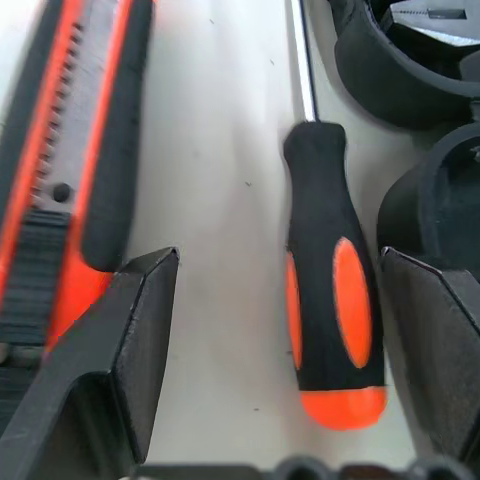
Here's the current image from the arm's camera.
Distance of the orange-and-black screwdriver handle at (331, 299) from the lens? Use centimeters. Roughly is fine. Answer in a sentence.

The z-distance from the camera to the orange-and-black screwdriver handle at (331, 299) is 10 cm.

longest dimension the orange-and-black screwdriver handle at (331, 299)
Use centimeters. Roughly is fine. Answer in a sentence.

From one end to the other, the orange-and-black screwdriver handle at (331, 299) is roughly 9 cm.

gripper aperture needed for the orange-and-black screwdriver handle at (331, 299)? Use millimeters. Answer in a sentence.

From the image, the width of the orange-and-black screwdriver handle at (331, 299) is estimated at 24 mm.

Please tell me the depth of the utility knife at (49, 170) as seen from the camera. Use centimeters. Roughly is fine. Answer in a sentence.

The utility knife at (49, 170) lies at roughly 10 cm from the camera.

